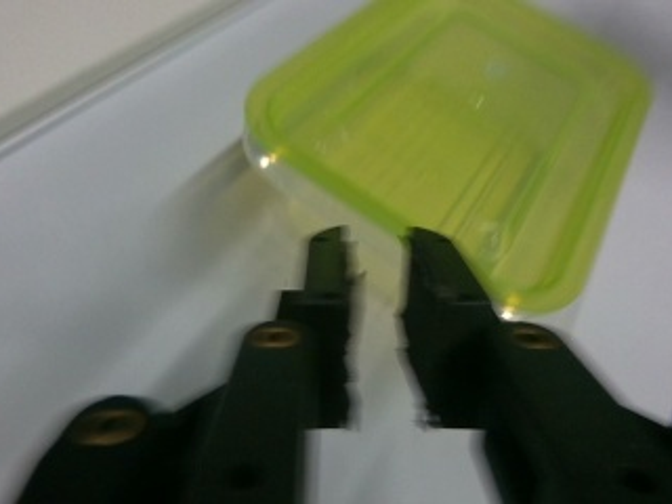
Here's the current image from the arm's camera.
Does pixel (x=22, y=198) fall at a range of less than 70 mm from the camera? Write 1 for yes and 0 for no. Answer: 0
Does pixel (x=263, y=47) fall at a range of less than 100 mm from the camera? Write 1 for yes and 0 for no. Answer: 0
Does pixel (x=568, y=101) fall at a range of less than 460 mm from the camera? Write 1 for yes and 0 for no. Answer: 1
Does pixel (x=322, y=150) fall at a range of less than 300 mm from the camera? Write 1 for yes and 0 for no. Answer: 1
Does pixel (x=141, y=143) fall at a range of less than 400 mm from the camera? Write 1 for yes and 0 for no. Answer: 1
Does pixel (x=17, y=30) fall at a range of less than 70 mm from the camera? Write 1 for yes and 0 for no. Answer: 0
